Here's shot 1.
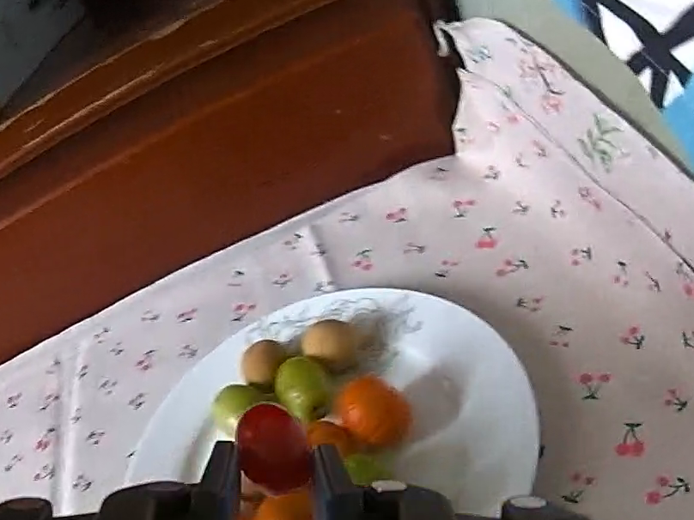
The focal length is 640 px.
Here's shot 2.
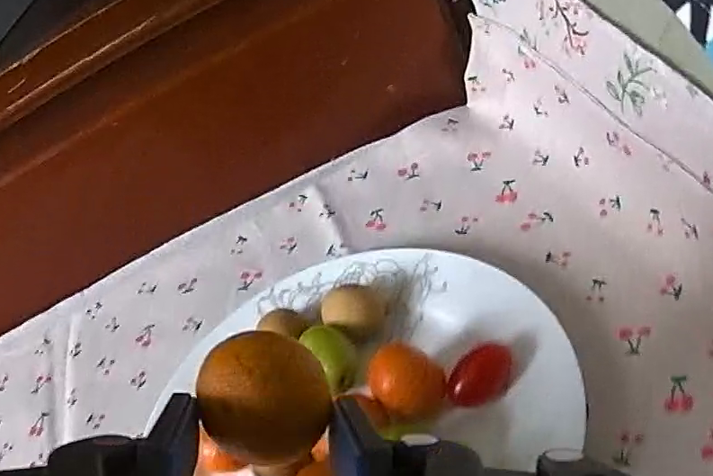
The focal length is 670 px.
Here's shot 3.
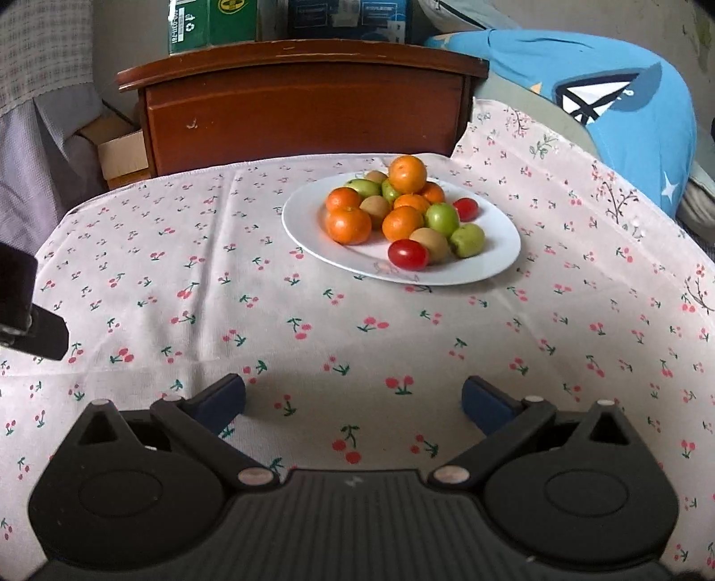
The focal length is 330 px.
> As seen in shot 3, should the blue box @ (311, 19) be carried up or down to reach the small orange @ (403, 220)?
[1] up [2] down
2
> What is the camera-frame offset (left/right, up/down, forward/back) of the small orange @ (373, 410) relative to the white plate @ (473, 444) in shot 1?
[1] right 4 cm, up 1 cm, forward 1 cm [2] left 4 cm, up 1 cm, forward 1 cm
2
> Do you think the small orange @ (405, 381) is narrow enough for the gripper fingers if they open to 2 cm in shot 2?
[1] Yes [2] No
2
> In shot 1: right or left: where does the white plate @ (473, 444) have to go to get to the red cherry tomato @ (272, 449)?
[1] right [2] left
2
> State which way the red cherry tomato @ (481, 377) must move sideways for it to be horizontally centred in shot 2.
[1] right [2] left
2
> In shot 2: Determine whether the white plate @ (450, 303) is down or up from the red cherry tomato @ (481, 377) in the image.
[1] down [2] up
2
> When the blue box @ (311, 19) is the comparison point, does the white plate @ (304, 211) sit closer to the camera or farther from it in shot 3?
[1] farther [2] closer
2
